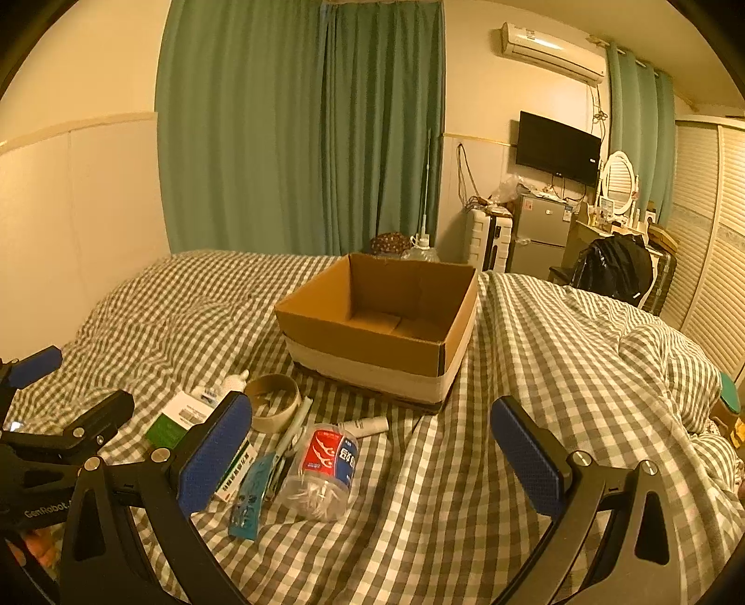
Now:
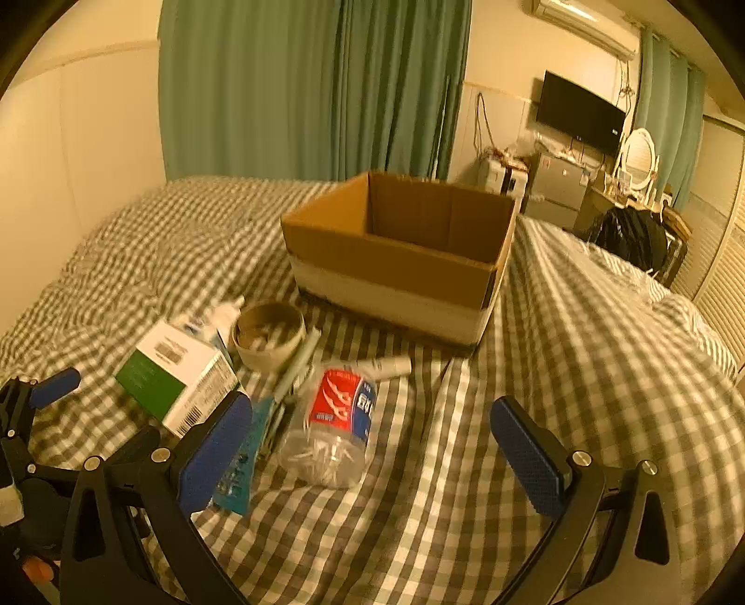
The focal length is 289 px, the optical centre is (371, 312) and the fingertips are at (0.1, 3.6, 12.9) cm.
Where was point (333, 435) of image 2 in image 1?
[322, 479]
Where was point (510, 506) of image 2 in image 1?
[463, 530]
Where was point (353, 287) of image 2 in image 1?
[336, 363]
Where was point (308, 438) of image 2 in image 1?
[302, 481]
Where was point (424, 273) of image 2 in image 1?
[388, 351]
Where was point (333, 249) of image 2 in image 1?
[317, 334]
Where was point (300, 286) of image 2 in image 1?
[294, 360]
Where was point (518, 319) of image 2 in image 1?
[483, 375]
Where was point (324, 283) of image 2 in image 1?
[313, 359]
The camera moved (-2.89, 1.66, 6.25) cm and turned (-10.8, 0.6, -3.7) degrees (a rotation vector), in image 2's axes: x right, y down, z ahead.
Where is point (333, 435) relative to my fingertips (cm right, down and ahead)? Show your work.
Match in image 1: (322, 479)
Lens distortion: too large to triangulate
Estimated depth ≈ 17.8 cm
Right of the camera ≈ -2.5 cm
Down from the camera ≈ 8.1 cm
From the fingertips = (right, down, depth) − fingertips = (-2.5, 8.1, 17.8) − (0.1, 3.6, 12.9) = (-2.6, 4.5, 4.9) cm
Is that point where the fingertips would close? no
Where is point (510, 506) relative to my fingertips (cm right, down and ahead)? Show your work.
Match in image 1: (463, 530)
Lens distortion: too large to triangulate
Estimated depth ≈ 14.1 cm
Right of the camera ≈ 9.1 cm
Down from the camera ≈ 12.7 cm
From the fingertips = (right, down, depth) − fingertips = (9.1, 12.7, 14.1) − (0.1, 3.6, 12.9) = (9.0, 9.1, 1.2) cm
Is that point where the fingertips would close? no
